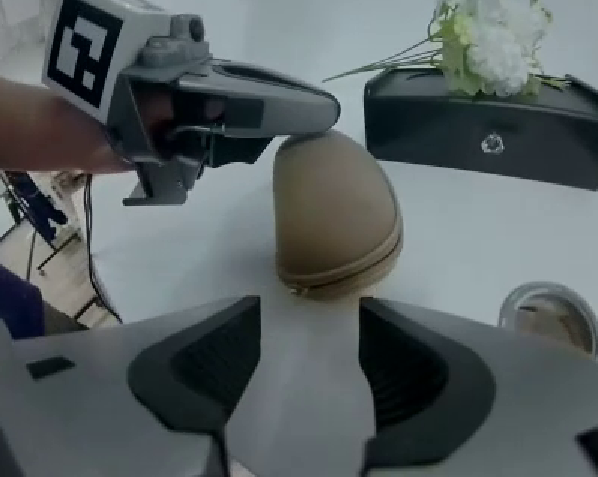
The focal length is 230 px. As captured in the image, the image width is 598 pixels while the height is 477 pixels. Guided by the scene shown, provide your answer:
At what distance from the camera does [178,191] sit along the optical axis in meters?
0.163

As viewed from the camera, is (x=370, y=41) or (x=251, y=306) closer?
(x=251, y=306)

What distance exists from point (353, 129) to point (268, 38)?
461 mm

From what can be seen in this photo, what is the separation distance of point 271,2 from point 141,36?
578mm

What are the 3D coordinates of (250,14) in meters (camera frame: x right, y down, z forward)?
(-0.149, -0.621, 0.440)

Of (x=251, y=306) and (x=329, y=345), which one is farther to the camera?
(x=329, y=345)

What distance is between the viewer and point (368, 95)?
0.181m

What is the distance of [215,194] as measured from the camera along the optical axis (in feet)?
0.951

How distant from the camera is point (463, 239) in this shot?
0.476 ft

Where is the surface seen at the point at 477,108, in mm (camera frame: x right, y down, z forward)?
(149, -100, 136)

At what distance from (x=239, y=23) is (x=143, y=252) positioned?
68.6 cm

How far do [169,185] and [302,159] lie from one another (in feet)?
0.339

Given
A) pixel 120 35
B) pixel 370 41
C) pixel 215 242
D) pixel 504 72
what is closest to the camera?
pixel 120 35

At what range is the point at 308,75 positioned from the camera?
508mm

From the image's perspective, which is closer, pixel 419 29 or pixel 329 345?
pixel 329 345

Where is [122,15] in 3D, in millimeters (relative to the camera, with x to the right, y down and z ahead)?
(-99, -112, 66)

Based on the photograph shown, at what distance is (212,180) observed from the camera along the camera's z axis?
1.036 ft

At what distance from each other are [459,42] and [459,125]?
70mm

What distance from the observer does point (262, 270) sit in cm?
19.7

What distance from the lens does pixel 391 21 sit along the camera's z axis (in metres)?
0.311

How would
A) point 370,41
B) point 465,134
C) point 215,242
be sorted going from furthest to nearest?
1. point 370,41
2. point 215,242
3. point 465,134

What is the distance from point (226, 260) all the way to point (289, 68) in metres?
0.579

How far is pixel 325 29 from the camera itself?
39.0 cm
